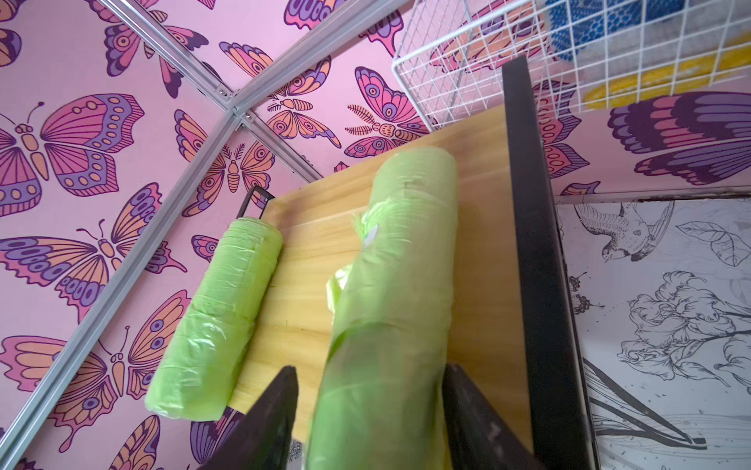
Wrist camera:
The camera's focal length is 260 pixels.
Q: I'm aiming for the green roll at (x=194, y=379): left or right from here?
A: Left.
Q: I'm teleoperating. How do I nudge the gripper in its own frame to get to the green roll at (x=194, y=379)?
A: 0.117 m to the left, then 0.072 m down, then 0.052 m forward.
